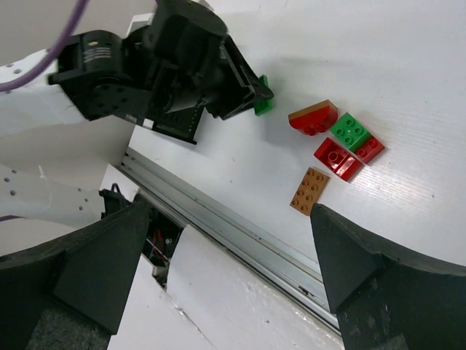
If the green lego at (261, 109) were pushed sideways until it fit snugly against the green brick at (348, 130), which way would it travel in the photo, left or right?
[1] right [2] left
[1]

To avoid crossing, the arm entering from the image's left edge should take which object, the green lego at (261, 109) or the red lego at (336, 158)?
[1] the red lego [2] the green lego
[2]

